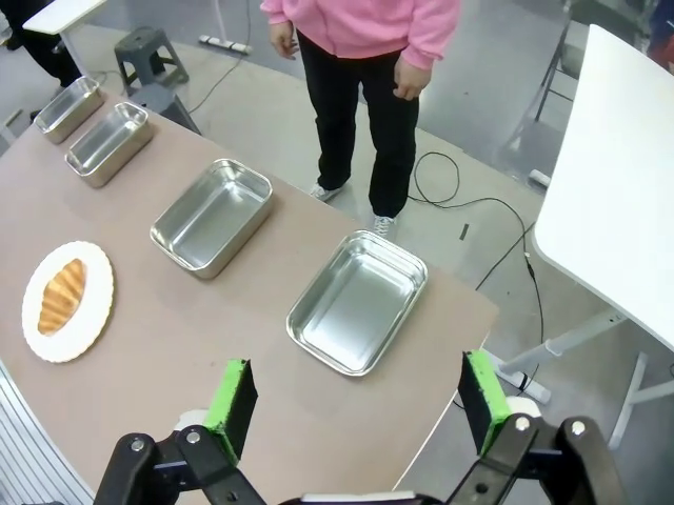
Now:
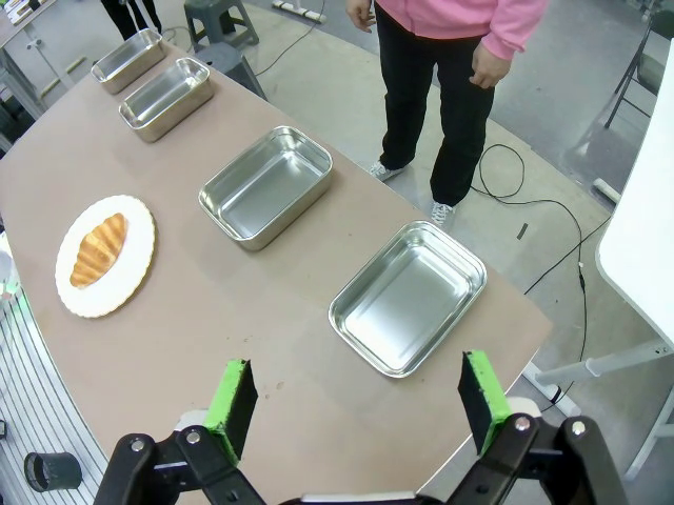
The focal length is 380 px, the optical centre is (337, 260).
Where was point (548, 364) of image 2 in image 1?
[510, 353]
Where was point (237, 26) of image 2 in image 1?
[167, 66]
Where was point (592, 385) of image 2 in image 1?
[556, 366]
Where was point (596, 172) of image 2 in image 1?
[531, 164]
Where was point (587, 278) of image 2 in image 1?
[535, 266]
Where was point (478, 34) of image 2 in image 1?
[397, 48]
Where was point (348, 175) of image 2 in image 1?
[287, 197]
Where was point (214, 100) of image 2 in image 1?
[154, 141]
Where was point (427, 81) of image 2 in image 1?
[353, 100]
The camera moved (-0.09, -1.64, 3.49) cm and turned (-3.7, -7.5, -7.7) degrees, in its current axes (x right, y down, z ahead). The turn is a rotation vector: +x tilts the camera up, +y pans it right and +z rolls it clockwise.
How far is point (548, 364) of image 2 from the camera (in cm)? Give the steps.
Same point in image 1: (510, 353)
Lens distortion: too large to triangulate
Estimated depth ≈ 126.9 cm
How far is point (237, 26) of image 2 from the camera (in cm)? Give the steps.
Same point in image 1: (167, 66)
Lens distortion: too large to triangulate
Estimated depth ≈ 223.0 cm
